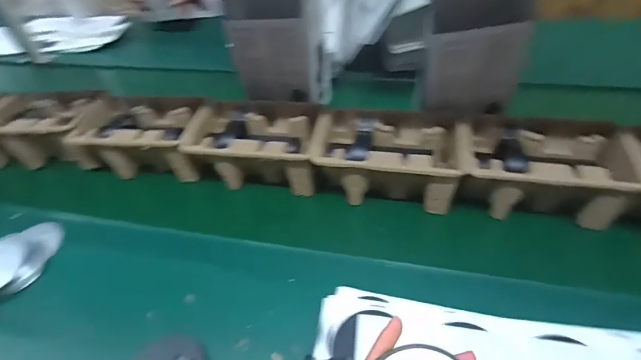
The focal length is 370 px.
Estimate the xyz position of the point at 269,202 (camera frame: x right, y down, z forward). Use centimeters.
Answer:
(-9.9, 4.5, 72.9)

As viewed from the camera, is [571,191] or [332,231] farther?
[332,231]

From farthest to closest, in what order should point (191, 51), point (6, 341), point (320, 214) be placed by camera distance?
point (191, 51) > point (320, 214) > point (6, 341)

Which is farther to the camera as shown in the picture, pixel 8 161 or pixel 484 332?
pixel 8 161

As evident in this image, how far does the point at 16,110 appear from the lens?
766 mm

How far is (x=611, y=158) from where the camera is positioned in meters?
0.536

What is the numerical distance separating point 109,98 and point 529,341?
772mm

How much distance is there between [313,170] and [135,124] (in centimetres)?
36.9

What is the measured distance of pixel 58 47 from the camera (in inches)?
45.85

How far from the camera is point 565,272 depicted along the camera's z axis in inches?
24.80

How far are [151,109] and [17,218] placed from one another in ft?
1.042

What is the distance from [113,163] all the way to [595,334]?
0.786 m

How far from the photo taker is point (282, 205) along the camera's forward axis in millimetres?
730

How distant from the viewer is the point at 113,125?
69.2 centimetres

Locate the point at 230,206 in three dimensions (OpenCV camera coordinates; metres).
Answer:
(-0.175, 0.051, 0.718)

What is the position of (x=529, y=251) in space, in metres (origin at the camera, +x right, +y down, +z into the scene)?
(0.368, 0.126, 0.653)

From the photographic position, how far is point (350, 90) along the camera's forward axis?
1035 mm

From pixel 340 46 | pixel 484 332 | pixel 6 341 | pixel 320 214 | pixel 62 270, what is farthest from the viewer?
pixel 340 46

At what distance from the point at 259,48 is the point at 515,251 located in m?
0.610

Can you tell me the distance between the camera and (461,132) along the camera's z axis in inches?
22.87

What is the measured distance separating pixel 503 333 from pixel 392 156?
26.7 centimetres

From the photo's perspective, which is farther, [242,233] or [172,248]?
[242,233]

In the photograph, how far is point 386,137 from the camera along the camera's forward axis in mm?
612
